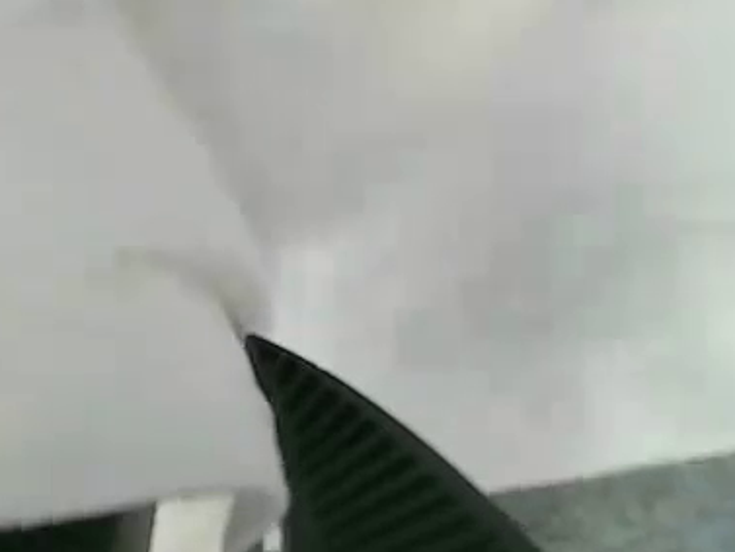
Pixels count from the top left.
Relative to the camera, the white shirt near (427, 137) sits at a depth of 15.2 cm.
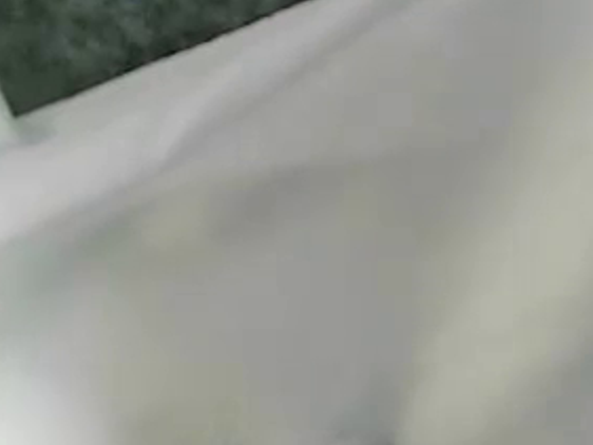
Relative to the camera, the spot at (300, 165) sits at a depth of 14.6 cm.
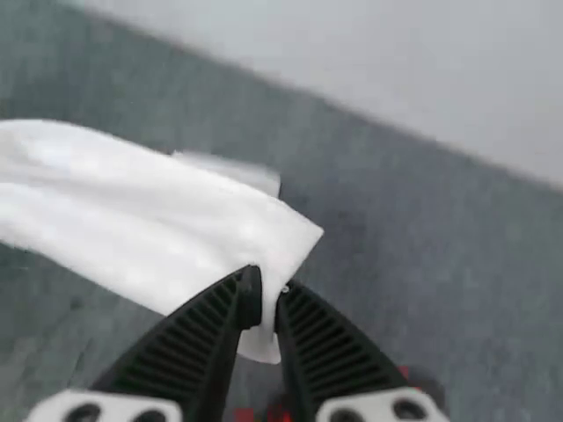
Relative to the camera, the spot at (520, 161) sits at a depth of 50.7 cm.
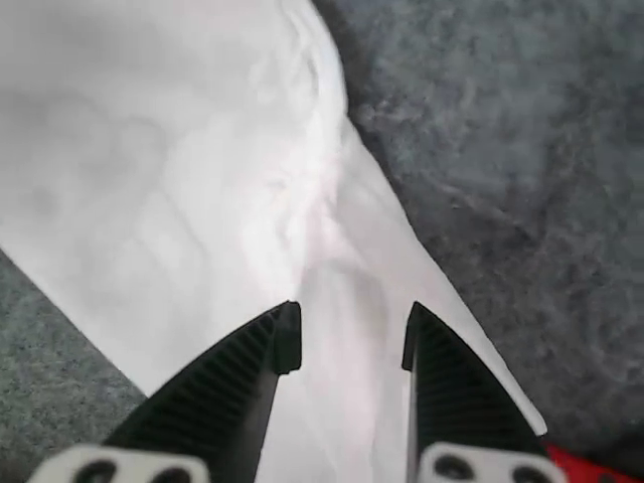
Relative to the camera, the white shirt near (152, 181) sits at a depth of 16.9 cm.
